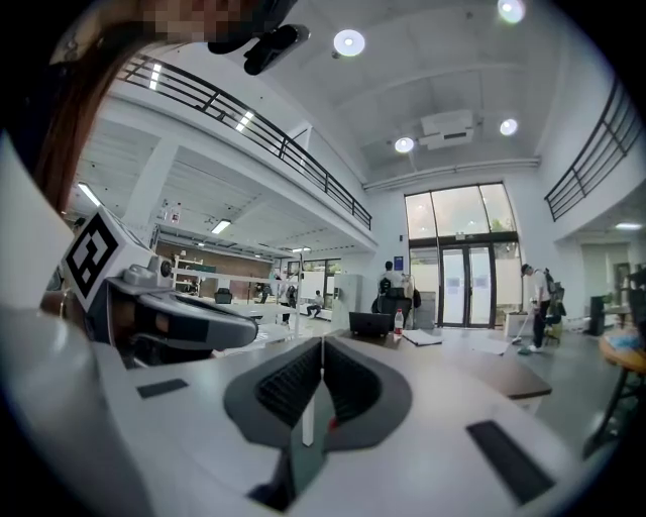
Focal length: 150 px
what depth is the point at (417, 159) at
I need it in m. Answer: Somewhere near 3.90 meters.
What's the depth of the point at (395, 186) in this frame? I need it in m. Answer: Approximately 4.47 meters.
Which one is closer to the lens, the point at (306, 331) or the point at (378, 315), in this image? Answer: The point at (378, 315) is nearer.
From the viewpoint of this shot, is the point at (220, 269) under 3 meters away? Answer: No
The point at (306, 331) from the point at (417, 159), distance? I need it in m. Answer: Estimated: 6.36 meters.
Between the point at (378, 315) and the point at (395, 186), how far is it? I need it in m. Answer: approx 4.90 meters
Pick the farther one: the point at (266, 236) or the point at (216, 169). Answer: The point at (266, 236), it's more distant.
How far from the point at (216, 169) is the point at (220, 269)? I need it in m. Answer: Straight line: 4.87 meters.
